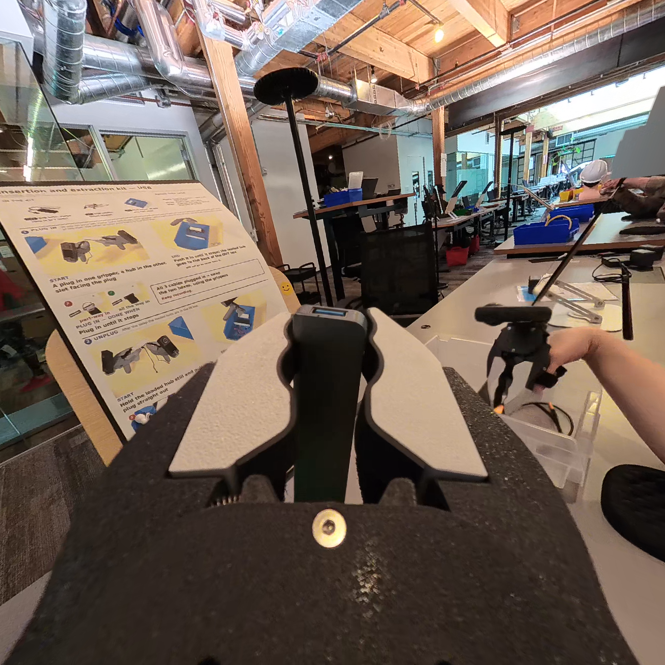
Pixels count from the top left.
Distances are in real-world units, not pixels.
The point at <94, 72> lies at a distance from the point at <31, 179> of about 135 cm.
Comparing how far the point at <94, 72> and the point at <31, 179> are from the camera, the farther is the point at <31, 179>.
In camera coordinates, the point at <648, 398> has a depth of 36 cm.
